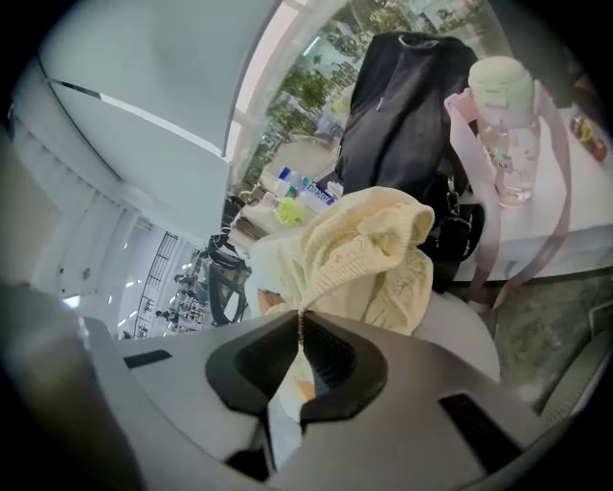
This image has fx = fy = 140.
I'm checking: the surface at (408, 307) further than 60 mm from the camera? yep
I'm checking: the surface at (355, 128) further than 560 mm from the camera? nope
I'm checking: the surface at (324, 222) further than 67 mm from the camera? yep
